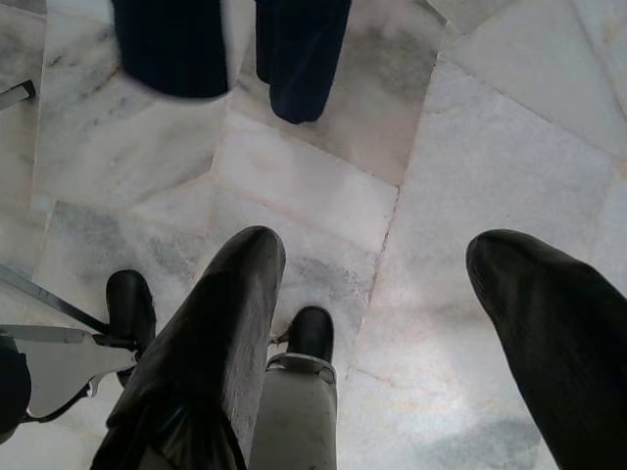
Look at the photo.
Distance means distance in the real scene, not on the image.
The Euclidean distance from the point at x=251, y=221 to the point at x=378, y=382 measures 31.9 centimeters.
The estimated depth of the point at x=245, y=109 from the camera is 63.6 centimeters.
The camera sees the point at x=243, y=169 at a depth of 63.3 centimeters.
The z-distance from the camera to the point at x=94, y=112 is 64.6 centimeters.
